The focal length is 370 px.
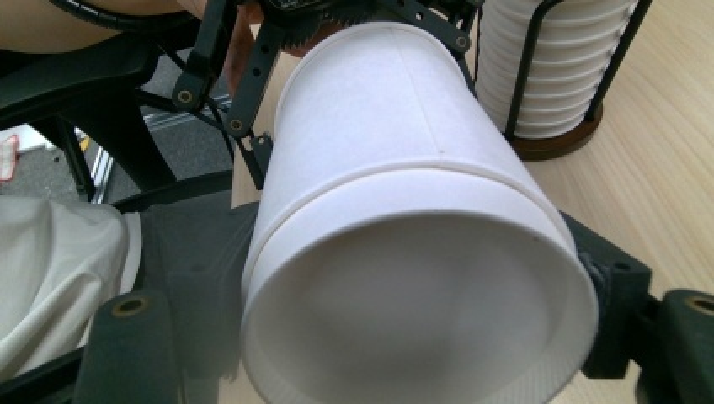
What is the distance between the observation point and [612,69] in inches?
9.54

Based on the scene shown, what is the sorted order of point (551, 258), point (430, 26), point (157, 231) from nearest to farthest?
point (551, 258) < point (430, 26) < point (157, 231)

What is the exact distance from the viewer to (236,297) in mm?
71

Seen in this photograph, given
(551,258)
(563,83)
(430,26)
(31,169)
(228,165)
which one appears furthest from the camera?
(31,169)

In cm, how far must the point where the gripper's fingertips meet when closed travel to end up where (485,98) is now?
21.0

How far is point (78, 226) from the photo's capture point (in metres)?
0.378

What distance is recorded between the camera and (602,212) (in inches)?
9.97

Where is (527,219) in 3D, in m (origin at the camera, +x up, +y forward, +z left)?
(-0.003, 0.059, -0.028)

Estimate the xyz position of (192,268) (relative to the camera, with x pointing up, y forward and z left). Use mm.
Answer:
(-12, 68, 30)

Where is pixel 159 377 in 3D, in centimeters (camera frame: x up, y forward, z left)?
(-2.4, 4.9, 2.7)

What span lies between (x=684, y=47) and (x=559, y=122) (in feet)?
0.535

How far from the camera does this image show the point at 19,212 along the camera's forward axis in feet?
1.157

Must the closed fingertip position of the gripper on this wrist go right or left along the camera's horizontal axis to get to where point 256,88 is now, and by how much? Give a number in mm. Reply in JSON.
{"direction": "left", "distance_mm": 53}

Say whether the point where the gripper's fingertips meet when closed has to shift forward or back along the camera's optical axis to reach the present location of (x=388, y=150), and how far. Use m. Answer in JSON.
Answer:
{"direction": "back", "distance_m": 0.048}

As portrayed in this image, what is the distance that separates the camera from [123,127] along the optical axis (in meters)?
0.496

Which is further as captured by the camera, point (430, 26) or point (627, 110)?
point (627, 110)

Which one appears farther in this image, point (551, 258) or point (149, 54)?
point (149, 54)

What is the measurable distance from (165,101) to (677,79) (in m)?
1.548

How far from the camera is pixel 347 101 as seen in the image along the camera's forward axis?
81mm

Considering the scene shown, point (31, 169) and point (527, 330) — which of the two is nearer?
point (527, 330)

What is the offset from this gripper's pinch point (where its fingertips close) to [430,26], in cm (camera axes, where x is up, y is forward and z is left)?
(8.6, 5.2, -2.5)

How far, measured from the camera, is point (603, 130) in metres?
0.288

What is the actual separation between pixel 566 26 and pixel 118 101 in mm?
504

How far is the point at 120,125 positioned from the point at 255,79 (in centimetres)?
43.2

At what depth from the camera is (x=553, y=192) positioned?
268 millimetres

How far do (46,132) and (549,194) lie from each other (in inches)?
66.43
